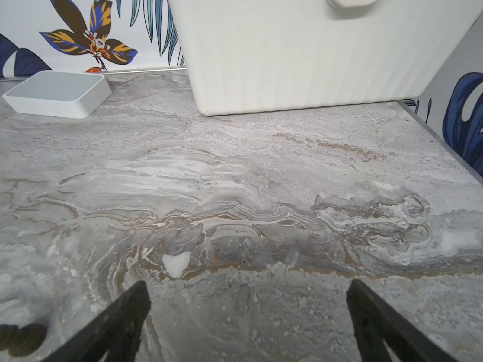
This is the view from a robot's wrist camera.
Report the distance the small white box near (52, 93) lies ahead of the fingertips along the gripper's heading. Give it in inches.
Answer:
8.5 inches along the approach axis.
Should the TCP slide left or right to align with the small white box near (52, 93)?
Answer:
The answer is left.
